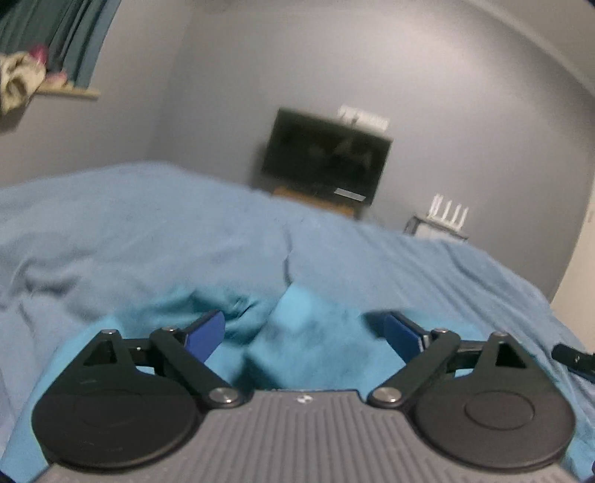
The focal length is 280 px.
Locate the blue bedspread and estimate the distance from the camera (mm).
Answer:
[149, 230], 465 mm

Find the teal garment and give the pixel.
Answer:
(316, 346)

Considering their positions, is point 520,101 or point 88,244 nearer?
point 88,244

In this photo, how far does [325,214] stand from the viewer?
3.266 feet

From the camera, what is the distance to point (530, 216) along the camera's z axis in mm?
1873

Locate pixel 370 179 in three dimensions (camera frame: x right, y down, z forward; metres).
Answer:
(0.453, -0.473, 1.860)

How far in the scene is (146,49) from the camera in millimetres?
1637

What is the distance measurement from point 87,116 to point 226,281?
6.894 feet

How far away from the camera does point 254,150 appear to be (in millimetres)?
2110

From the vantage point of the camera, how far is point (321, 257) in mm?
623

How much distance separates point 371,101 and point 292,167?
0.817m

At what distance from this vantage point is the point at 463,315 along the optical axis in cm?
55.0

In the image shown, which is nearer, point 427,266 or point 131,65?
point 427,266

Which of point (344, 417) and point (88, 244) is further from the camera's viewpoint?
point (88, 244)

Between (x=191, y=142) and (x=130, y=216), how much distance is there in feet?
6.531

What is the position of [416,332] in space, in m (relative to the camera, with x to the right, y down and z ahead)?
(0.049, 0.038, 0.112)

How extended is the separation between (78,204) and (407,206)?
2059mm

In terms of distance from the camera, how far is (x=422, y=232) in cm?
184.7

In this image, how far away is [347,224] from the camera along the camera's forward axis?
97.2cm
